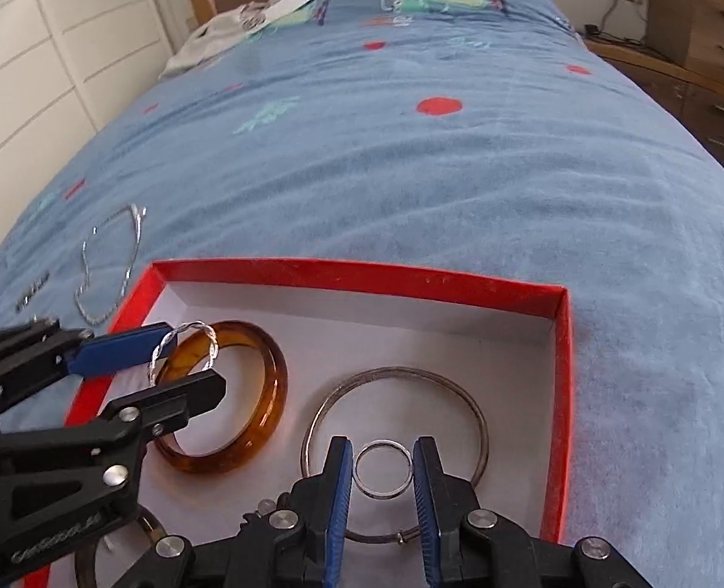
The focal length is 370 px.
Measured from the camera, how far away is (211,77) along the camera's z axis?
0.72 metres

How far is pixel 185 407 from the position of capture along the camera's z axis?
126 millimetres

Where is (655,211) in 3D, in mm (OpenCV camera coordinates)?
(180, -61, 178)

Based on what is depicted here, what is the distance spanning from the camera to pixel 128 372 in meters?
0.17

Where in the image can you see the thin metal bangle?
(472, 406)

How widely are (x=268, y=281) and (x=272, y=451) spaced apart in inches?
2.86

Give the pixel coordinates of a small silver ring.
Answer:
(383, 470)

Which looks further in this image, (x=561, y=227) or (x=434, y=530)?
(x=561, y=227)

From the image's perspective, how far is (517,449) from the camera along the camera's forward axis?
0.11 metres

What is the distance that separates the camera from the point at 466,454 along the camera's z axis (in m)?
0.12

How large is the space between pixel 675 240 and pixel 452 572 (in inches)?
8.43

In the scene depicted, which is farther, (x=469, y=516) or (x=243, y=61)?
(x=243, y=61)

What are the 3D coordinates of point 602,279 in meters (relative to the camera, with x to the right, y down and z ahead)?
(0.113, -0.011, 0.152)

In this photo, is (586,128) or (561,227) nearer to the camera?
(561,227)

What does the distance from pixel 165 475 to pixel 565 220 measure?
9.49 inches

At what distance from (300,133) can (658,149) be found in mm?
326

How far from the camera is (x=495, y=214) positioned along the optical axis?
0.642 ft

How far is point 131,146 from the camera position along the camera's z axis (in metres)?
0.49

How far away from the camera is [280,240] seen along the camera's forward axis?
0.728ft
